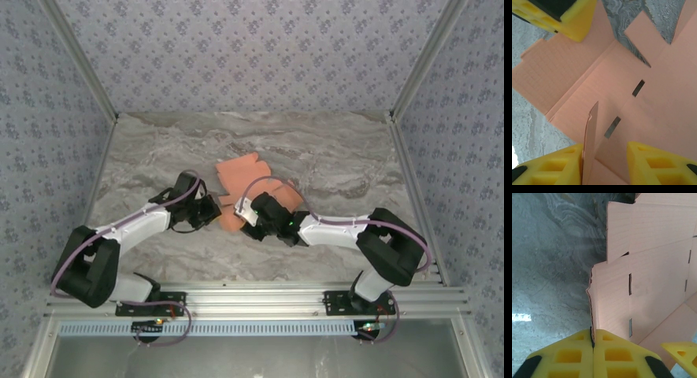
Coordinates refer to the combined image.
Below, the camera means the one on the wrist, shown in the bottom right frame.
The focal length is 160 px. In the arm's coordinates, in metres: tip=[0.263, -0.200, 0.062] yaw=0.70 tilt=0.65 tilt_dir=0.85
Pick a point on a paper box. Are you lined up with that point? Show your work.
Paper box: pixel (655, 278)
Going straight down, the gripper lands at: (555, 304)
Offset right in the picture ≈ 0.113 m
Offset up in the picture ≈ 0.002 m
Picture right, in the arm's axes = (cos(yaw), sin(yaw)) = (cos(0.70), sin(0.70)) = (0.765, 0.644)
Picture up, in the arm's axes = (-sin(yaw), cos(yaw)) = (-0.644, 0.765)
Move = offset right × picture right + offset up × picture up = 0.113 × (0.765, 0.644) + 0.002 × (-0.644, 0.765) = (0.085, 0.074) m
Goal = tip + move = (0.263, -0.200) + (0.085, 0.074) = (0.348, -0.126) m
Length of the move = √(0.085² + 0.074²) = 0.113 m
Lined up (within 0.02 m)? 0.113 ≥ 0.02, so no
